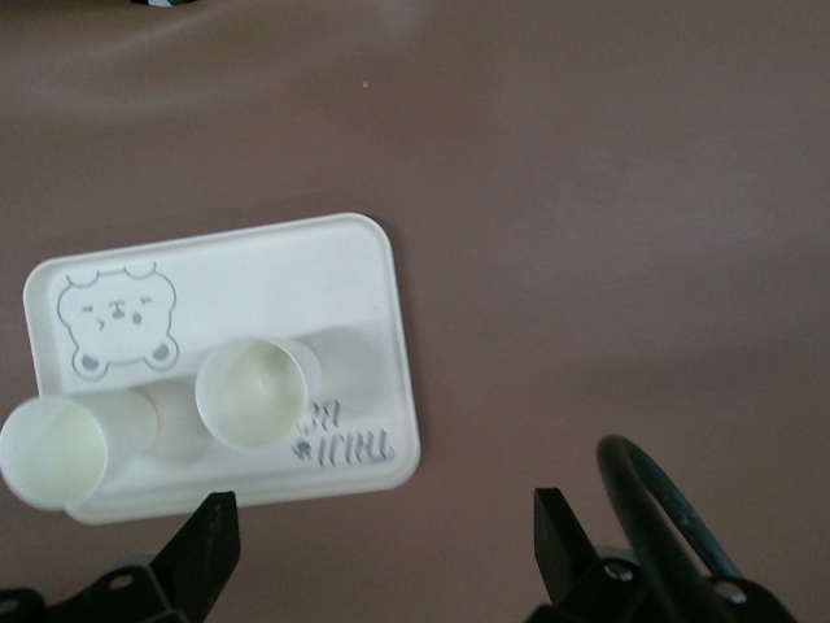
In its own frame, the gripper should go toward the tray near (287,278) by 94 mm left and 59 mm up.
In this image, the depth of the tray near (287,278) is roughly 410 mm.
